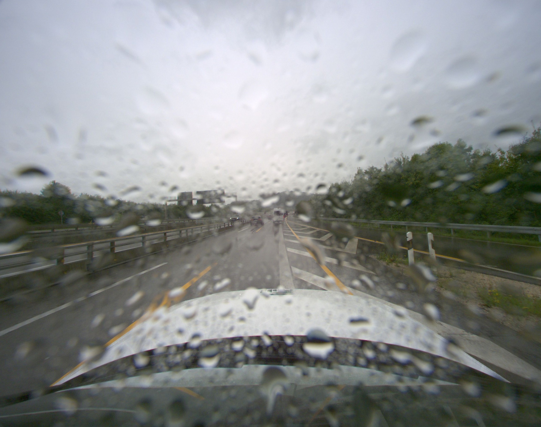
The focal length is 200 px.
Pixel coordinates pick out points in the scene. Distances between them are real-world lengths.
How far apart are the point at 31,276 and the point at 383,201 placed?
1128 inches

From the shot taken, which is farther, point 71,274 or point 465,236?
point 465,236

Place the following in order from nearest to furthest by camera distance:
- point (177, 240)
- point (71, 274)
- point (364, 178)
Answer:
point (71, 274)
point (177, 240)
point (364, 178)

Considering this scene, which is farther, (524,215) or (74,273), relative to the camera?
(524,215)

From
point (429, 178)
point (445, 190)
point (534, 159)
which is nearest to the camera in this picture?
point (534, 159)

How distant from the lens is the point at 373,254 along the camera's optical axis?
7.29 meters

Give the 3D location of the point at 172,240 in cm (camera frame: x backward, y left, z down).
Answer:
(-978, 492, 133)

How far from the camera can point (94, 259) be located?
587cm

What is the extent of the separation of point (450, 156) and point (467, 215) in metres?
7.60

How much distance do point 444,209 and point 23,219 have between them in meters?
53.1

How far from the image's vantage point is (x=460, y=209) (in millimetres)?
15577

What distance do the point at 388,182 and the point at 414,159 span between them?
11.5 feet

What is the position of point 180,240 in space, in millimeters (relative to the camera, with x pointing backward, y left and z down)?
(-10740, 4961, 1451)

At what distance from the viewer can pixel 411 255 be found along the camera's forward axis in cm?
614

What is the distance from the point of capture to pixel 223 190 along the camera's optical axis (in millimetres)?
65557

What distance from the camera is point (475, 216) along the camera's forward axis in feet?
47.4

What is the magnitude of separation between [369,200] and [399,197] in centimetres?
709

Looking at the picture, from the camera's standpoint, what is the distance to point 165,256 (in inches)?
368

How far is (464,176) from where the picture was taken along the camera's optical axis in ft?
65.7

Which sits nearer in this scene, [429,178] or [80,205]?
[429,178]

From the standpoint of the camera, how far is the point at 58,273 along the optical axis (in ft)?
15.9

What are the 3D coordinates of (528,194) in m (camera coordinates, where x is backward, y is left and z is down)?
(-11.91, -14.97, -1.02)

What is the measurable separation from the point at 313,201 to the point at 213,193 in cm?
3288
